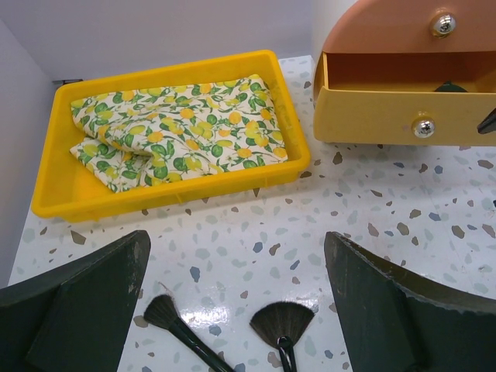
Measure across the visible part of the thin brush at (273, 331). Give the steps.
Real size ≈ 5.7 cm
Opposite edges: (250, 324), (298, 339)
Apparent size = √((298 - 250)² + (339 - 324)²) = 50 px
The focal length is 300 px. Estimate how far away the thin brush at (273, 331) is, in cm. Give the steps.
Distance from the camera = focal length · real size / apparent size = 300 · 5.7 / 50 = 34.2 cm
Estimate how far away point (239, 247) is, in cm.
40.8
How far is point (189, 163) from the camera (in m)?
0.418
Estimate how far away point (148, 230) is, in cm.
42.8
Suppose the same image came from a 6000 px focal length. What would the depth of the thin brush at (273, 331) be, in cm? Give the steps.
Distance from the camera = focal length · real size / apparent size = 6000 · 5.7 / 50 = 684.0 cm
